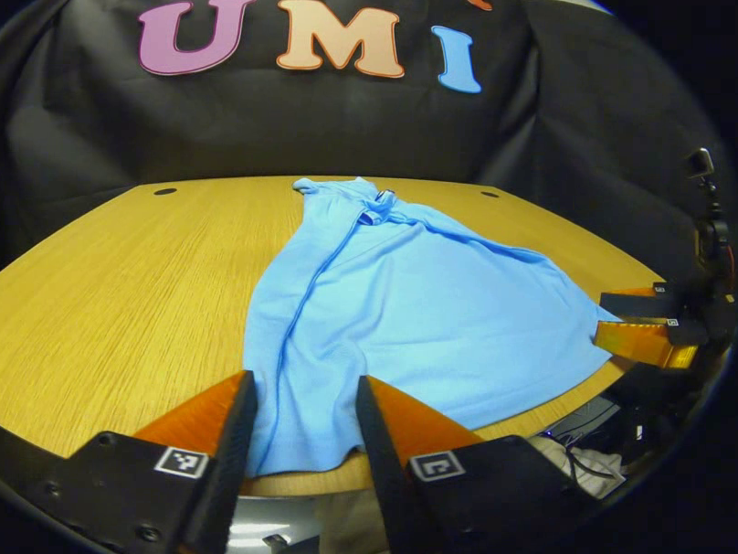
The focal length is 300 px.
Taking depth into account, what's the distance between the blue shirt at column 403, row 316 and point column 260, row 379 (centimetres)? Just the number.
11.9
Based on this photo, what's the distance between point column 270, row 391 and point column 324, row 302 (centimetres)? Just the number.
9.9
Distance of the blue shirt at column 403, row 316 from the lens (centimetres)? Just the number.
22.2
Tell me the distance from the camera to point column 141, row 315. Measure in centimetres. Just the number.
17.3
